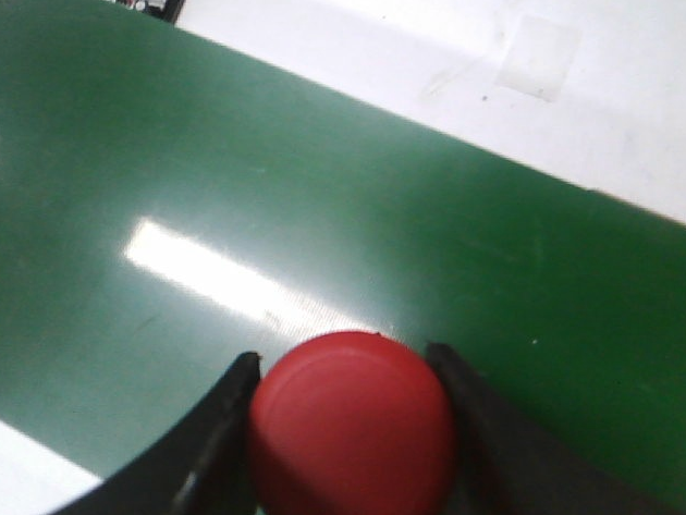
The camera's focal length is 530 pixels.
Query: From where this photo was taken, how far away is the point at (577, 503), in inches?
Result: 2.4 in
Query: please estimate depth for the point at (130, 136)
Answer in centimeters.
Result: 19.4 cm
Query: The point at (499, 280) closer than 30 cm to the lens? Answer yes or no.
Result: yes
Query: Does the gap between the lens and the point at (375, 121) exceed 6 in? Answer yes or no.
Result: yes
